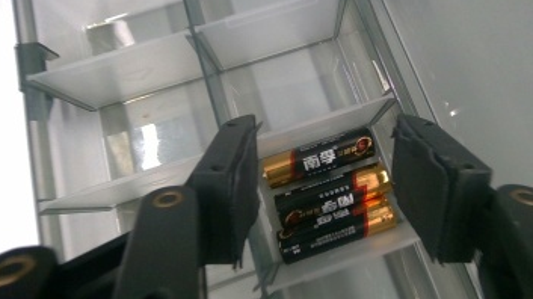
The estimated length of the battery at [345, 148] is 0.05 meters.
